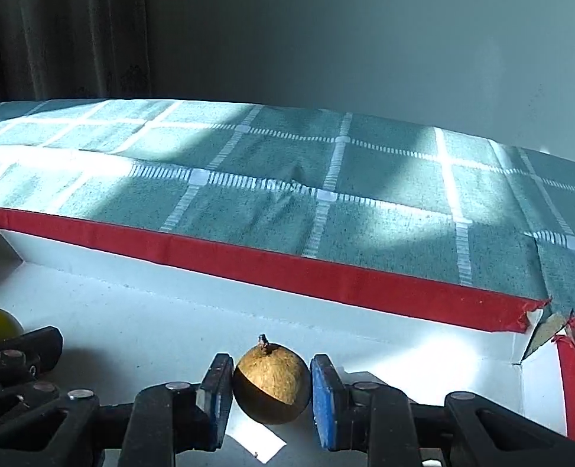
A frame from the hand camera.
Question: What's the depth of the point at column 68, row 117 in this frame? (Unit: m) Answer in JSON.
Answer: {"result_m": 0.424}

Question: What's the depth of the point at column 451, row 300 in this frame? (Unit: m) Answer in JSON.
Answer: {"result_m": 0.178}

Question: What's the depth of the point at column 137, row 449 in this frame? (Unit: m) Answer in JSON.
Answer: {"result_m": 0.065}

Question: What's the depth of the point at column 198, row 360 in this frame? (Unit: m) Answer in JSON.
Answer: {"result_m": 0.180}

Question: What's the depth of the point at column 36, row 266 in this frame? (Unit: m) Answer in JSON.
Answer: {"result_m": 0.224}

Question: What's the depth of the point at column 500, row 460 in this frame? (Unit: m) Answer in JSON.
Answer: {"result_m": 0.059}

